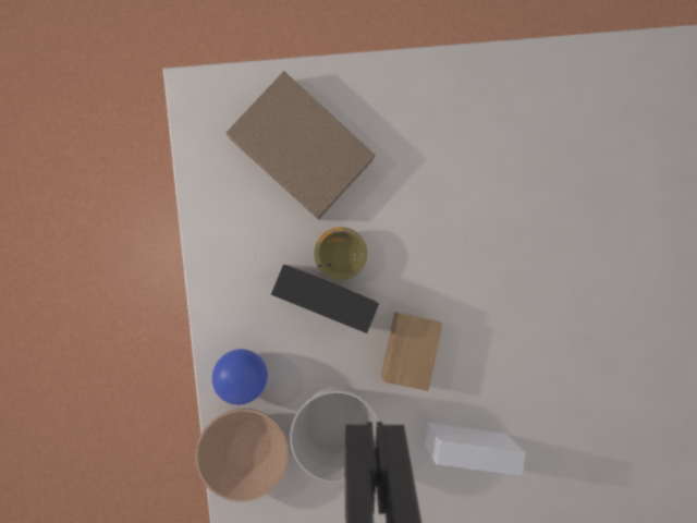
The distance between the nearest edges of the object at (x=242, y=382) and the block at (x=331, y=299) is 6.4 centimetres.
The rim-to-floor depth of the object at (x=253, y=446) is 3.0 centimetres.
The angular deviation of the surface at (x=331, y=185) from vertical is 90°.
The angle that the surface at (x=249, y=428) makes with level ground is 0°.
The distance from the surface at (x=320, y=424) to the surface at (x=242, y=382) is 11.1 centimetres.
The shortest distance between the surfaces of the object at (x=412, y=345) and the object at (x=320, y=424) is 2.9 centimetres.
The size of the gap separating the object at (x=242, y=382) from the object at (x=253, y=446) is 0.4 centimetres.
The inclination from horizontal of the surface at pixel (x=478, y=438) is 90°.
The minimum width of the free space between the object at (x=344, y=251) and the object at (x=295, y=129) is 1.6 centimetres.
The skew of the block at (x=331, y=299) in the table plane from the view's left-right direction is 22°.
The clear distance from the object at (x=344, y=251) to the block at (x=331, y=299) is 0.4 centimetres.
